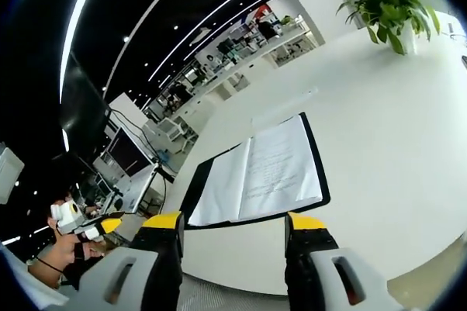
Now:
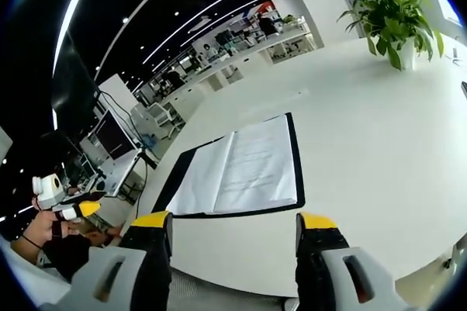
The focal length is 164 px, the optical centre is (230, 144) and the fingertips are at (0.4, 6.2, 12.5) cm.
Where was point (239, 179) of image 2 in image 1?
[262, 183]
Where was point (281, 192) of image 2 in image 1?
[306, 191]
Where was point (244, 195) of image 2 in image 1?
[269, 199]
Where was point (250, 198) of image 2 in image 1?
[276, 200]
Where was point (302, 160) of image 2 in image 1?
[322, 158]
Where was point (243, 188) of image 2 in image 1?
[267, 191]
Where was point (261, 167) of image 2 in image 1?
[283, 169]
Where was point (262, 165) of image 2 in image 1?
[283, 167]
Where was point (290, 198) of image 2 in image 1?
[315, 197]
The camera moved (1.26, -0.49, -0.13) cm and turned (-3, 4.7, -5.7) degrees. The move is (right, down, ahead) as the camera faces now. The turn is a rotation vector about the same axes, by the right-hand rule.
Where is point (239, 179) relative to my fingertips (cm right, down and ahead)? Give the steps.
Same point in image 1: (262, 183)
Lens distortion: small
With the camera's turn undone = (262, 183) rotated by (3, -4.7, 5.7) degrees = (244, 176)
Shift in x = 244 - 239 = 5 px, too small to triangulate
Estimated depth: about 37.7 cm
Right of the camera: about 2.0 cm
Down from the camera: about 8.2 cm
Offset = (right, down, depth) - fingertips = (2.0, 8.2, 37.7) - (0.4, 6.2, 12.5) = (1.6, 2.0, 25.2) cm
Between the fingers? no
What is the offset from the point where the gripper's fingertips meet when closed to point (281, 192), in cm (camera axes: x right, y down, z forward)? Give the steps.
Same point in image 1: (306, 191)
Lens distortion: too large to triangulate
Estimated depth: about 28.5 cm
Right of the camera: about 9.4 cm
Down from the camera: about 8.9 cm
Offset = (right, down, depth) - fingertips = (9.4, 8.9, 28.5) - (0.4, 6.2, 12.5) = (9.0, 2.7, 16.0) cm
Between the fingers? no
